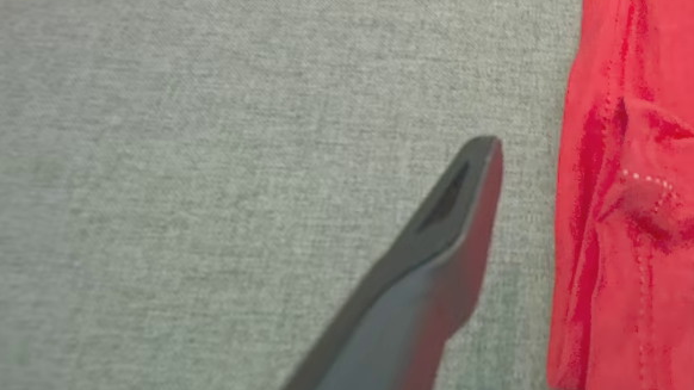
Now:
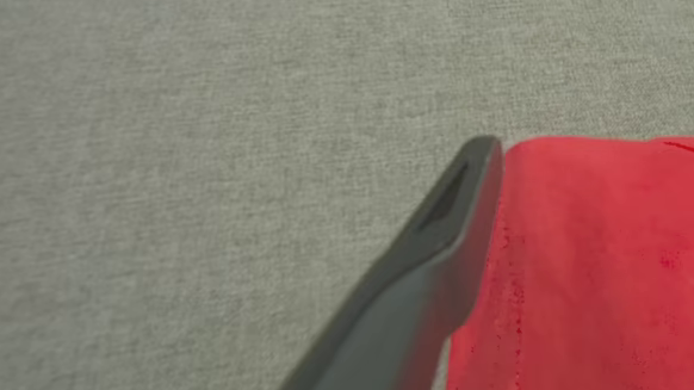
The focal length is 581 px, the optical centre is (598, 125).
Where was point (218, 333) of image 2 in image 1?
out of view
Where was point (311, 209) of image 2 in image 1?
out of view
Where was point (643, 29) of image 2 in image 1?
out of view
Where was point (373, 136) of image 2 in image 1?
out of view
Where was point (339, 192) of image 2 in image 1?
out of view
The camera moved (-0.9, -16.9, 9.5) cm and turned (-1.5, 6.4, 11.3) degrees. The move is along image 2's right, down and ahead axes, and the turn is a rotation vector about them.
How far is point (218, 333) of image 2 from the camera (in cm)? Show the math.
In image 1: out of view, so can't triangulate
Depth ≈ 13.2 cm
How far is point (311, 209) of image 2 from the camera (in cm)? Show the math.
In image 1: out of view, so can't triangulate
Depth ≈ 15.2 cm
